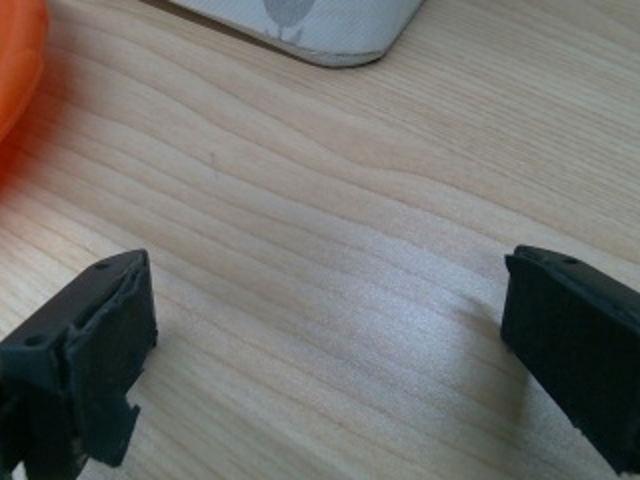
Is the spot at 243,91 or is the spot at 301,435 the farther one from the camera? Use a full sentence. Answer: Of the spot at 243,91 and the spot at 301,435, the camera is farther from the spot at 243,91.
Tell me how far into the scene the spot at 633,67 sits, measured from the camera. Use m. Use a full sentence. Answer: The distance between the lens and the spot at 633,67 is 0.152 metres.
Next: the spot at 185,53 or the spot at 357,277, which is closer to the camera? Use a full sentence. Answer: The nearer to the camera, of the spot at 185,53 and the spot at 357,277, is the spot at 357,277.
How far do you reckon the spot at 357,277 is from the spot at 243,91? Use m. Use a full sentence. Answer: The real-world distance between the spot at 357,277 and the spot at 243,91 is approximately 0.073 metres.
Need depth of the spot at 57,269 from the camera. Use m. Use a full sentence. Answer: The estimated depth of the spot at 57,269 from the camera is 0.107 metres.
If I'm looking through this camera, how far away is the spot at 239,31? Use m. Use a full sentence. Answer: The z-distance from the camera to the spot at 239,31 is 0.153 metres.
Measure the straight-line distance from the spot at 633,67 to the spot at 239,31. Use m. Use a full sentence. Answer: The distance from the spot at 633,67 to the spot at 239,31 is 0.135 metres.
